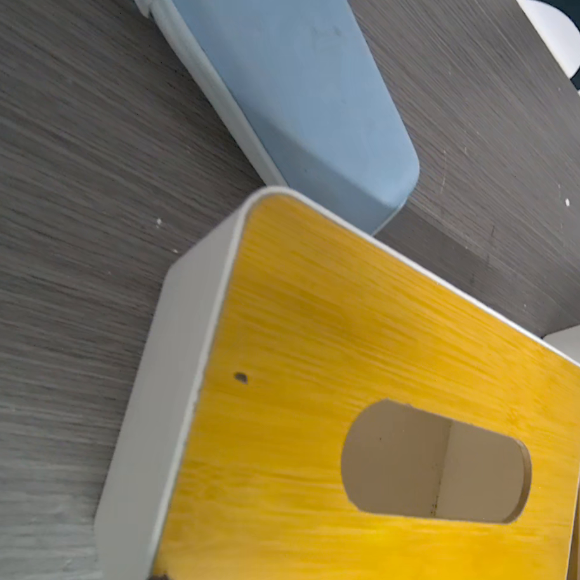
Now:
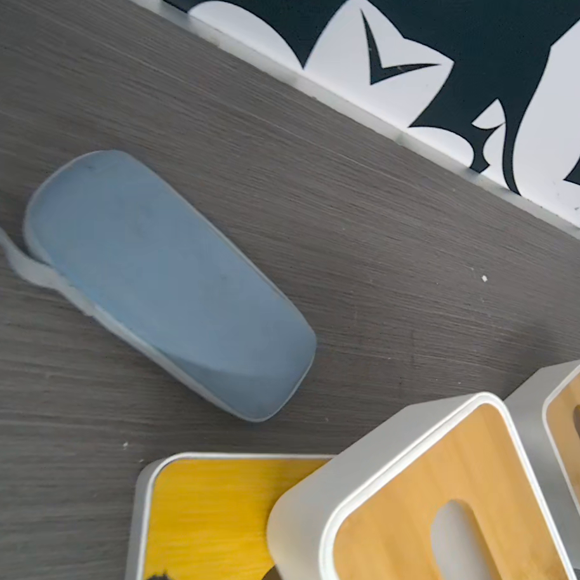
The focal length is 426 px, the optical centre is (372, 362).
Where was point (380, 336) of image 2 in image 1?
[462, 218]
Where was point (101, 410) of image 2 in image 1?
[134, 162]
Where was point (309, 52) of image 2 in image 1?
out of view
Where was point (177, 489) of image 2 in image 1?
[277, 238]
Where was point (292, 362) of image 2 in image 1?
[391, 185]
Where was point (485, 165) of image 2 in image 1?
out of view
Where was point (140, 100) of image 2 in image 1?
out of view
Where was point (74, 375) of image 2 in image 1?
[105, 97]
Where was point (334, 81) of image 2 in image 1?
out of view
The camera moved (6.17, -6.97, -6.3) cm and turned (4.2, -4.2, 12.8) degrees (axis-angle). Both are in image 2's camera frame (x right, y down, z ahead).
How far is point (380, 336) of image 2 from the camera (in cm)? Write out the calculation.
In image 1: (462, 218)
Lens distortion: small, but non-square pixels can throw off triangulation
Depth ≈ 38.2 cm
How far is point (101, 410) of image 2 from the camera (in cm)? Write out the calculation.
In image 1: (134, 162)
Lens distortion: small, but non-square pixels can throw off triangulation
Depth ≈ 25.5 cm
